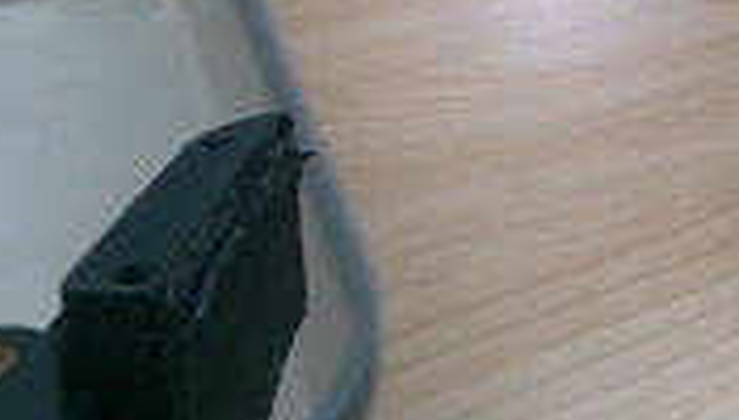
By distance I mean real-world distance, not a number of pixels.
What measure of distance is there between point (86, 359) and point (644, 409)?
8.41 inches

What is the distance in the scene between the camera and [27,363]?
7.0 centimetres

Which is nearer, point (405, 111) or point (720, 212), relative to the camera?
point (720, 212)

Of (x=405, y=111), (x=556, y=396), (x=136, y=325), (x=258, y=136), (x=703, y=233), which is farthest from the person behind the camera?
(x=405, y=111)

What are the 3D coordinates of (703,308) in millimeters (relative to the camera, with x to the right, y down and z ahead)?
(103, 31, 275)

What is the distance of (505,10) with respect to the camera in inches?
14.36

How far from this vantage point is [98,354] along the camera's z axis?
0.072 m

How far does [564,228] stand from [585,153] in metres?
0.036

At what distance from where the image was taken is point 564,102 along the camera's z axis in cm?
33.2

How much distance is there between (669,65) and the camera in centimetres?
34.4

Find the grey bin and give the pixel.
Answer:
[291,102]

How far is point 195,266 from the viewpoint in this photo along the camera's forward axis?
76 mm

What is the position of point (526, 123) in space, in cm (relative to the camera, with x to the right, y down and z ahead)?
(5.7, -3.1, 32.5)

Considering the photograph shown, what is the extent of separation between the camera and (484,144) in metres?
0.319

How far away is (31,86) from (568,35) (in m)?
0.200

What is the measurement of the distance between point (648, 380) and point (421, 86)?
13.6 centimetres

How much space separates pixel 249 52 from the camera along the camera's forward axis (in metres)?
0.235

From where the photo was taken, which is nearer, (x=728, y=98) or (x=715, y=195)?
(x=715, y=195)
